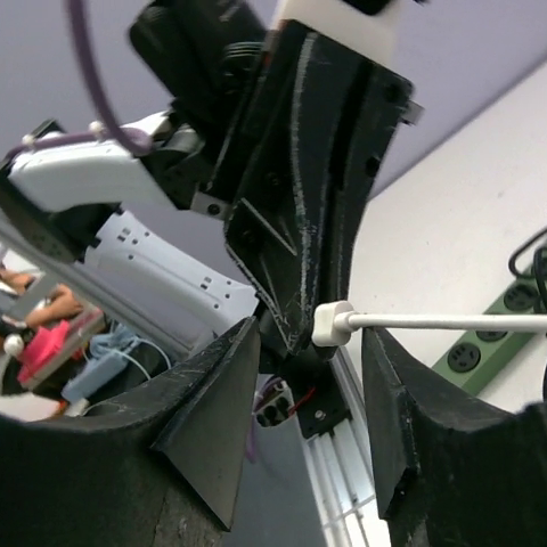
Which direction, right or left, do you sweep the green power strip to get it closer to the gripper, as the camera sees it?
left
Moving straight from the camera at a steady speed, which of the green power strip or the plug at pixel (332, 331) would be reached sooner?
the plug
Hit the green power strip sideways toward the farthest side edge of the frame. Which way is that, right or left?
left
If I tell someone to run a cable straight from the camera to one object, which needs less cable, the plug or the green power strip?
the plug
